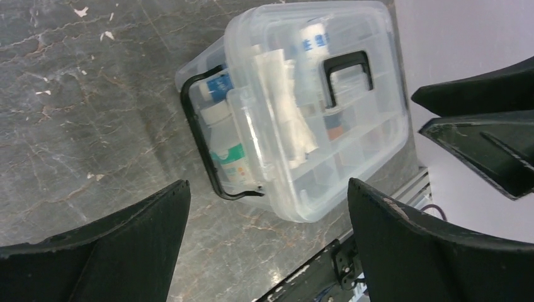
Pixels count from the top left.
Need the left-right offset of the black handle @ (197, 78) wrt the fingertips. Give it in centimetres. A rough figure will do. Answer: 6 cm to the left
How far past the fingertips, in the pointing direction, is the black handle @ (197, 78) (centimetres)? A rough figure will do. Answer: 10 cm
